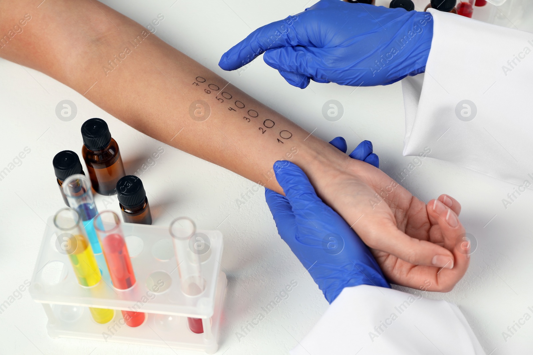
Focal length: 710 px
Please compare the amber glass bottle at <101, 156> and the test tube at <117, 259> and say which is nearer to the camera.
the test tube

how wide is the amber glass bottle at <101, 156>, more than 2 centimetres? Return a boolean.
true

Width across the blue nitrile glove at <322, 231>, please. [cm] Round it.
about 11 centimetres

Please give distance of the amber glass bottle at <101, 156> from the test tube at <117, 259>. [cm] Round it.
about 14 centimetres

